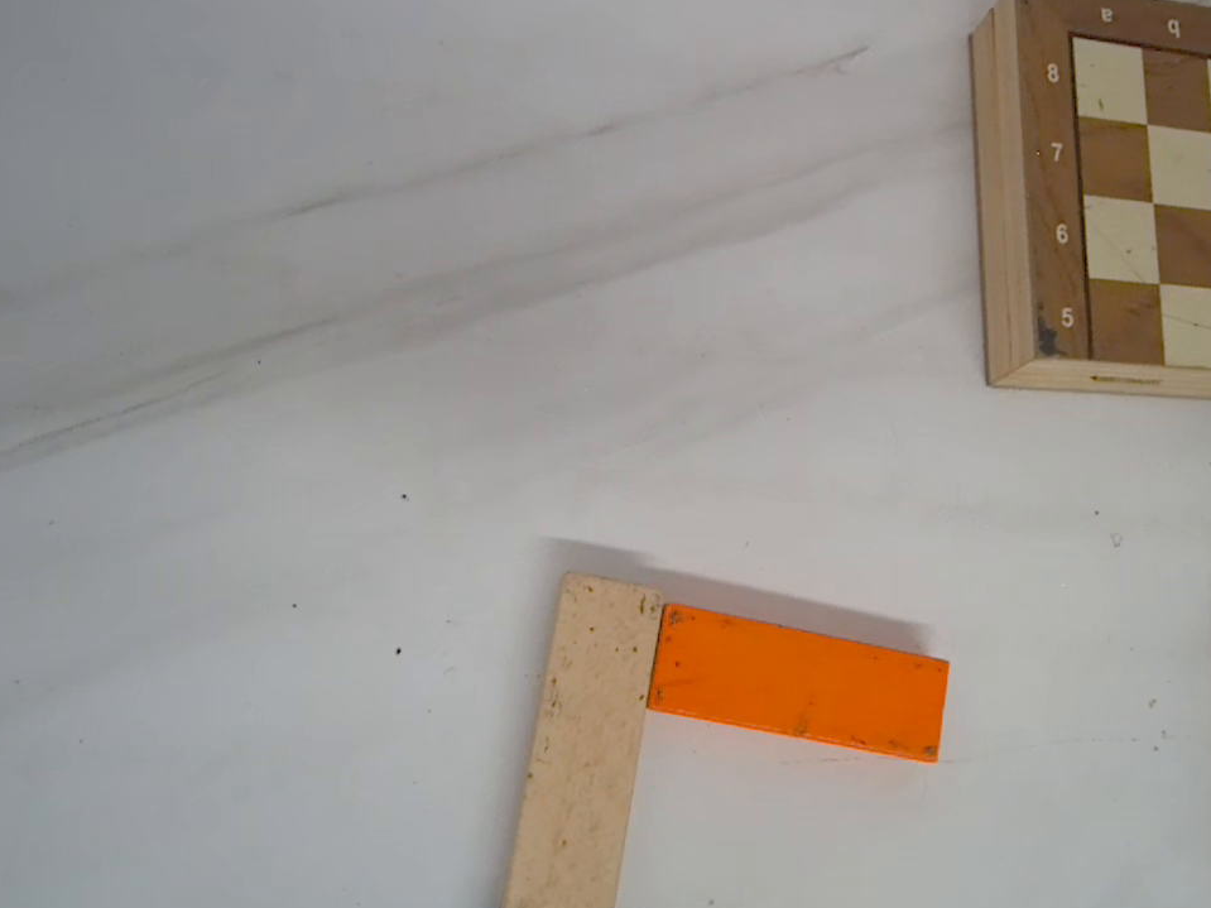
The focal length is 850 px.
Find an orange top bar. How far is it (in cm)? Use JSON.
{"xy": [762, 676], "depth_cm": 24.5}
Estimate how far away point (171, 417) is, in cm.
23.3
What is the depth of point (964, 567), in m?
0.278
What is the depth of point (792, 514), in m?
0.268
